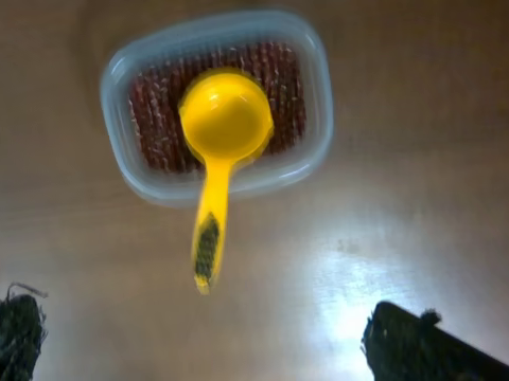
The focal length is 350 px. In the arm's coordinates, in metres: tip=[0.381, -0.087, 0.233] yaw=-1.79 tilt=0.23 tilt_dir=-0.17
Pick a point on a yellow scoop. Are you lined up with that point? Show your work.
Yellow scoop: at (226, 120)
Spot straight below the gripper: (211, 194)
Offset right in the picture ≈ 0.011 m
Offset up in the picture ≈ 0.053 m
Picture right, in the arm's axes = (cos(yaw), sin(yaw)) = (cos(-1.79), sin(-1.79)) = (-0.217, -0.976)
Picture up, in the arm's axes = (-sin(yaw), cos(yaw)) = (0.976, -0.217)
Move = offset right × picture right + offset up × picture up = 0.011 × (-0.217, -0.976) + 0.053 × (0.976, -0.217) = (0.049, -0.022) m
Target = tip + move = (0.381, -0.087) + (0.049, -0.022) = (0.430, -0.109) m
Length of the move = √(0.049² + (-0.022)²) = 0.054 m
Lined up (within 0.02 m)? 0.054 ≥ 0.02, so no
